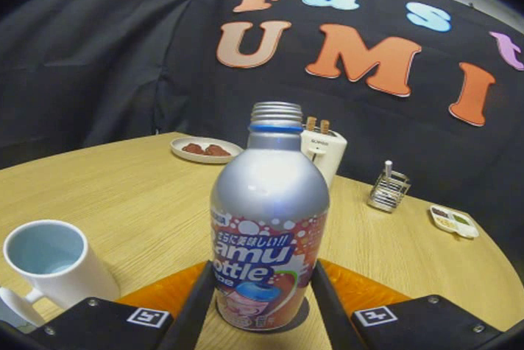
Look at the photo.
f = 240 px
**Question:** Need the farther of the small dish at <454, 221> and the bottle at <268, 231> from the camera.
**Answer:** The small dish

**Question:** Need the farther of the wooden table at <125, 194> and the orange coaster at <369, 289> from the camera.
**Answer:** The wooden table

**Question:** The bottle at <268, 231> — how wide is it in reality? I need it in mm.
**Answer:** Around 59 mm

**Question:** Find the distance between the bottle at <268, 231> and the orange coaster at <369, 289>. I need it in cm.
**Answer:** Around 6.5 cm

